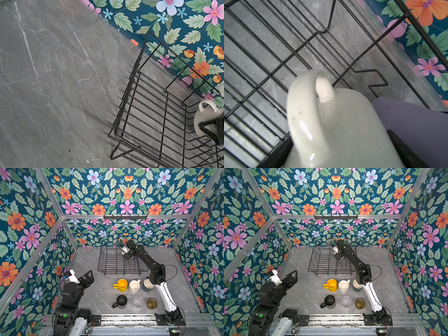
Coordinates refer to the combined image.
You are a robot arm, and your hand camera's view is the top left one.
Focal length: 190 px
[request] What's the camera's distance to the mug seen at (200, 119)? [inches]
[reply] 18.2 in
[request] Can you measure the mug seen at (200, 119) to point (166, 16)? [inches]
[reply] 13.1 in
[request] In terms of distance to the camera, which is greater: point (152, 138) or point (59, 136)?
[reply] Point (152, 138)
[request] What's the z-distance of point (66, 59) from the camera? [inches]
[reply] 19.6 in
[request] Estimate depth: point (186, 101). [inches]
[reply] 25.6 in
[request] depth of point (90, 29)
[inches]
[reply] 23.4 in
